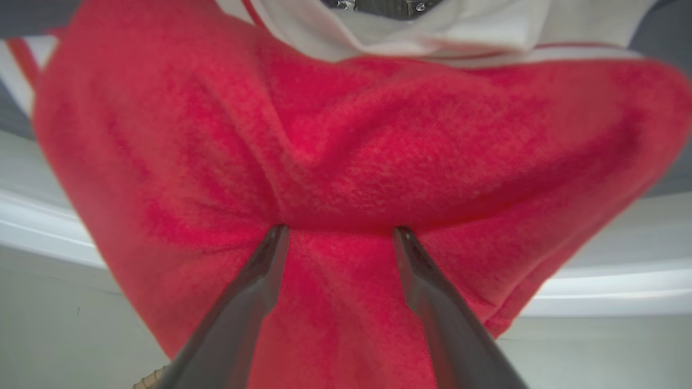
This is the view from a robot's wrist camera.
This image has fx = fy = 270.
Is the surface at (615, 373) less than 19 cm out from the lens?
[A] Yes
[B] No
B
